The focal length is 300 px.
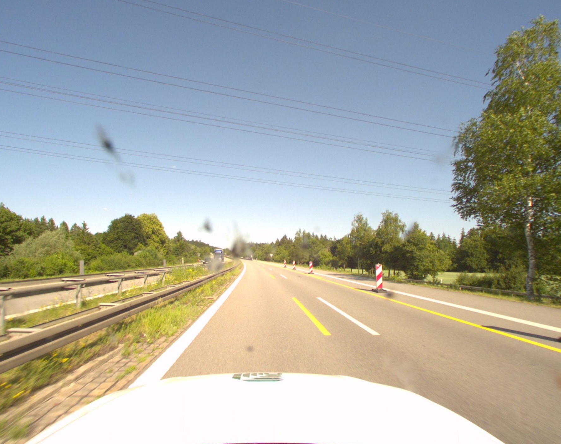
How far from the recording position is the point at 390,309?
8.94 meters

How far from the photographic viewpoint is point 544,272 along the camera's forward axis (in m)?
16.2

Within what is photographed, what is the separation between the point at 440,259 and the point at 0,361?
62.6 metres

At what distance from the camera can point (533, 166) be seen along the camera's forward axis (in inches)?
642

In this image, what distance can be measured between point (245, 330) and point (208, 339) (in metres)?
0.88

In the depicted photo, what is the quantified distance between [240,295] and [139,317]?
275 inches

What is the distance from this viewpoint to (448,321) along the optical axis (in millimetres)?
7269

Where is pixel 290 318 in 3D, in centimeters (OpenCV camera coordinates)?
(23, 247, 774)

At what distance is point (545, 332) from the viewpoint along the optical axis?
6230 mm

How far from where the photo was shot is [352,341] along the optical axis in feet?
18.2

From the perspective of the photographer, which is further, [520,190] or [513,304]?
[520,190]

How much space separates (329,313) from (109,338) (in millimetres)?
5633

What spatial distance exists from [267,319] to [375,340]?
2.93 meters

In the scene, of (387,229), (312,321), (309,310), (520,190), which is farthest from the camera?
(387,229)

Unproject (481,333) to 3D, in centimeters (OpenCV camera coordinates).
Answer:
(390, 217, 617)

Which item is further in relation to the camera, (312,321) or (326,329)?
(312,321)

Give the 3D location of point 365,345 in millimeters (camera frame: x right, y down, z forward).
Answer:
(1457, 2127, 5243)

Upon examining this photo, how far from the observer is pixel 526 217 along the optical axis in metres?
15.0

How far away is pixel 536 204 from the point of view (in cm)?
1669

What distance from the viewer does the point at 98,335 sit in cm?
476

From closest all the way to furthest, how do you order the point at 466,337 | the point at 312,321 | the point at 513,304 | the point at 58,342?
1. the point at 58,342
2. the point at 466,337
3. the point at 312,321
4. the point at 513,304

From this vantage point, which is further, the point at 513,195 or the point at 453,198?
the point at 453,198

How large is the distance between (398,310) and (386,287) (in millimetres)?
6692
